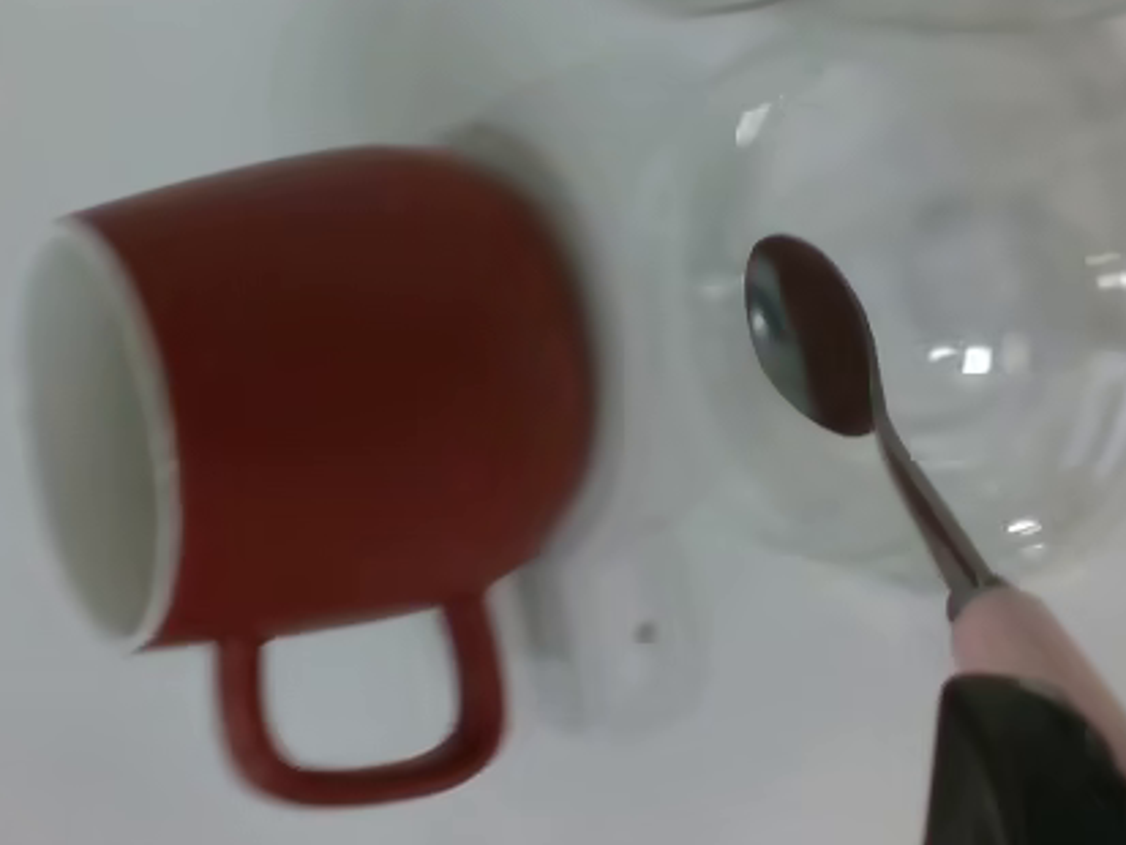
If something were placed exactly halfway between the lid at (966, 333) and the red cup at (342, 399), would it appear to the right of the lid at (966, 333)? no
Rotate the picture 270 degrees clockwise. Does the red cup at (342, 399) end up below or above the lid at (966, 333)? below
